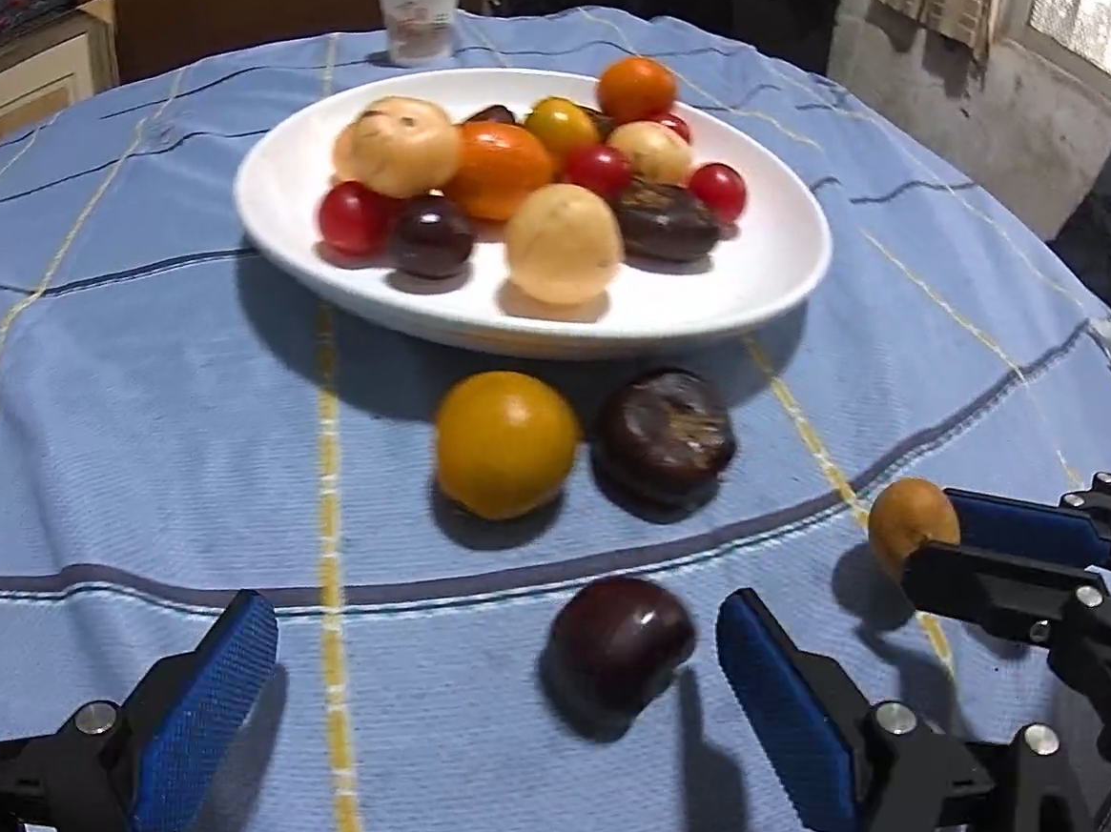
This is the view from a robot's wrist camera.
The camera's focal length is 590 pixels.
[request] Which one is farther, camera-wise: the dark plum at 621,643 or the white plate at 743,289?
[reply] white plate
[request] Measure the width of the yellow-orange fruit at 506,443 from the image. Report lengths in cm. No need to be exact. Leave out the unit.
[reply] 4
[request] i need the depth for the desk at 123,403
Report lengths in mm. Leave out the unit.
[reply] 177
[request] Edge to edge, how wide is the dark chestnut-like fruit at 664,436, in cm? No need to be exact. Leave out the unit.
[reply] 4
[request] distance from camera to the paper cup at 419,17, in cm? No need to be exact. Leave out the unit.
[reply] 39
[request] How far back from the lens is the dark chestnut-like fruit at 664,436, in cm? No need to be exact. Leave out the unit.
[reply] 15
